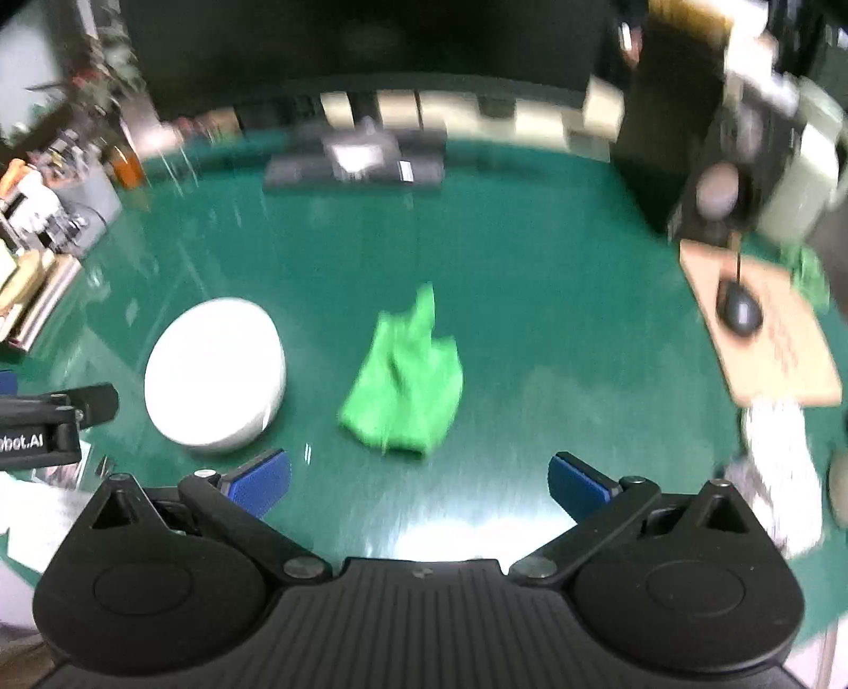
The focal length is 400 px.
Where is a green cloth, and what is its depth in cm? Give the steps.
Location: (405, 380)
Endpoints: (367, 352), (462, 392)
Span in the image = √((462 − 367)² + (392 − 352)²) = 103 px
Actual span ≈ 7.6 cm
Depth = focal length × actual span ÷ span in the image = 400 × 7.6 ÷ 103 = 29.5 cm
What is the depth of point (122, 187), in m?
0.46
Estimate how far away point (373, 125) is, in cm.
44.6
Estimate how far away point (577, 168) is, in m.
0.45
